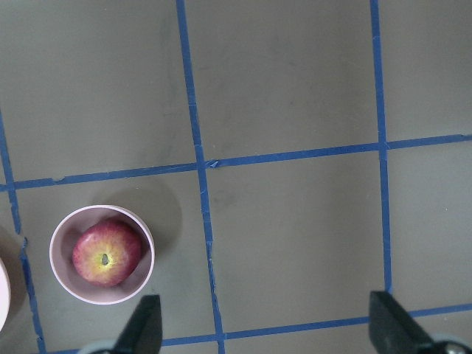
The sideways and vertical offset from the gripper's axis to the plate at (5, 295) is 12 inches to the left and 5 inches down.
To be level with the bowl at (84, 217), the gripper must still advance 10 inches.
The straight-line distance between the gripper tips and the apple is 11 inches.
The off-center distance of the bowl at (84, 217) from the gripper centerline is 8 inches to the left.
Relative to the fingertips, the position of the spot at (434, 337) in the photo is lower.
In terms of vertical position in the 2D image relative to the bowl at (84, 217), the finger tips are further down.
